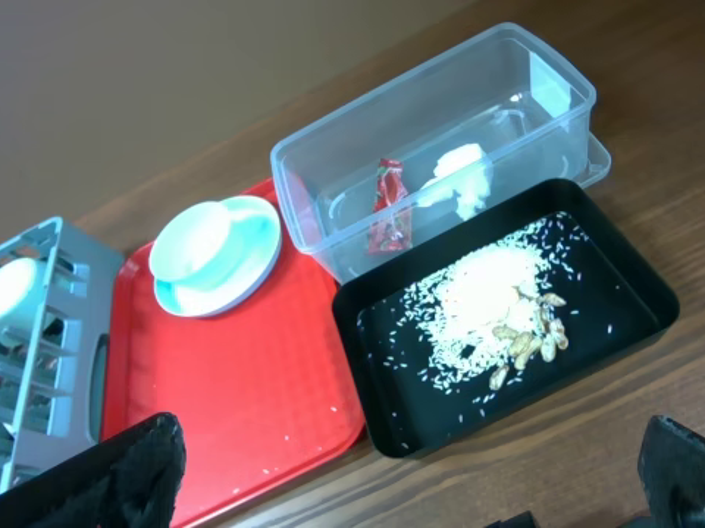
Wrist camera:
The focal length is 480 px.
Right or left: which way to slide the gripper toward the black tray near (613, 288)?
Hmm, right.

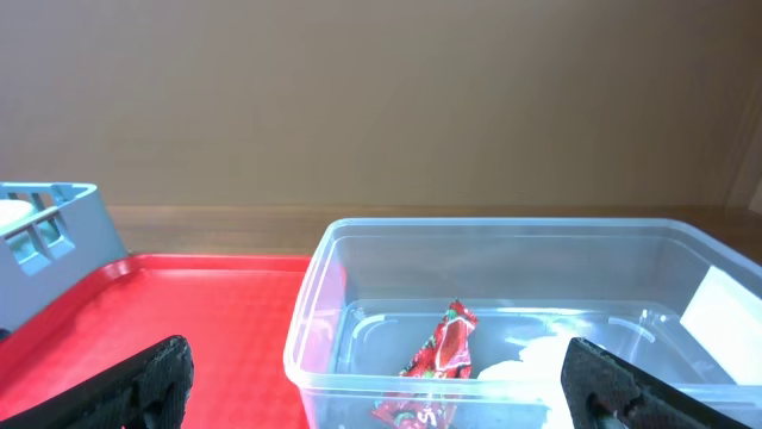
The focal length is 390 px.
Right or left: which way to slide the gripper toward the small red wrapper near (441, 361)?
Hmm, right.

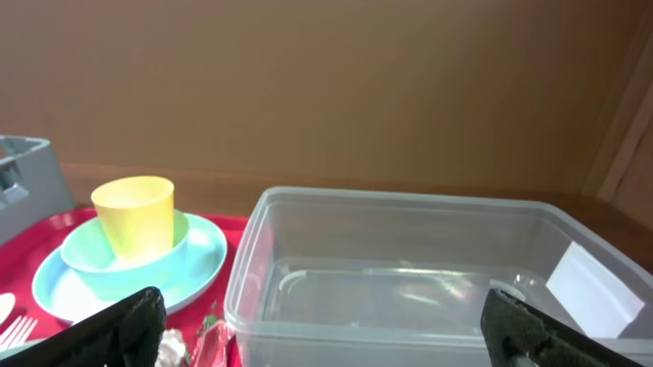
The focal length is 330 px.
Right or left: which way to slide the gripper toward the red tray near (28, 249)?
Hmm, left.

